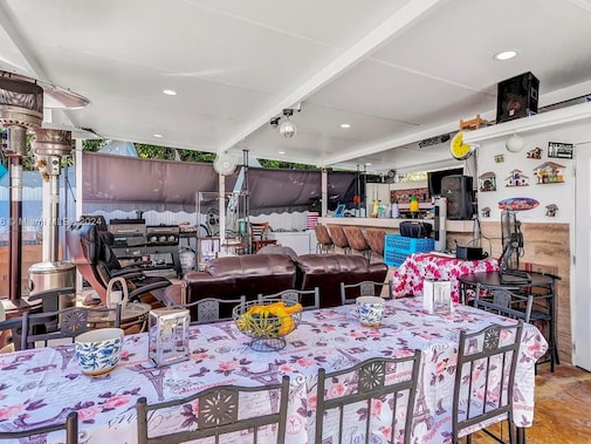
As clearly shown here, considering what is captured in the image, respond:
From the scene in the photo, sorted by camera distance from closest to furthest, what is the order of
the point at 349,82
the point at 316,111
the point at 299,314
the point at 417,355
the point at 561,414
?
the point at 417,355 < the point at 299,314 < the point at 561,414 < the point at 349,82 < the point at 316,111

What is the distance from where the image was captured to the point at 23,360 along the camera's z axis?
4.55 ft

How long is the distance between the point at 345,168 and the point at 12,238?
23.9ft

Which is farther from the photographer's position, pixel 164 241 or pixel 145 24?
pixel 164 241

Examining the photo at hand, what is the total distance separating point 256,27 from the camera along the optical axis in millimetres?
2408

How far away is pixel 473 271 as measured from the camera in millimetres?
3255

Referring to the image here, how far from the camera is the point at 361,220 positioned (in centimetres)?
632

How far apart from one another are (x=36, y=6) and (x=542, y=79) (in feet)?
12.8

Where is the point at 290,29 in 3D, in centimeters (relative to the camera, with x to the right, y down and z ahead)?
(-2, -133, 241)

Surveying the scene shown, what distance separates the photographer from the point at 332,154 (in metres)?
7.27

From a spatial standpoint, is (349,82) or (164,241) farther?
(164,241)

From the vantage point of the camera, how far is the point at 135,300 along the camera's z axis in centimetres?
363

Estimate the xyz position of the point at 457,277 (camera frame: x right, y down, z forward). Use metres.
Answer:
(1.59, 0.54, 3.25)

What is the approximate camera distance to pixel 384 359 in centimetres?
109

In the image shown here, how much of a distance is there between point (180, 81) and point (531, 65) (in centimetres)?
317

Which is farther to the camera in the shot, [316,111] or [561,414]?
[316,111]

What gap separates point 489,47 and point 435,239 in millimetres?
2326

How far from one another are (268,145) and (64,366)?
575 centimetres

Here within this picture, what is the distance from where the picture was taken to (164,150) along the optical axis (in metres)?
8.14

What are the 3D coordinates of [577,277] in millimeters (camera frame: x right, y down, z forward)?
(2498, 487, 2837)

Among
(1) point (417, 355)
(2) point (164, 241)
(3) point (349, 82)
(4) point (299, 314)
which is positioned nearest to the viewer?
(1) point (417, 355)

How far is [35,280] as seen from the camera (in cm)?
335

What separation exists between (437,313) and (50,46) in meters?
3.42
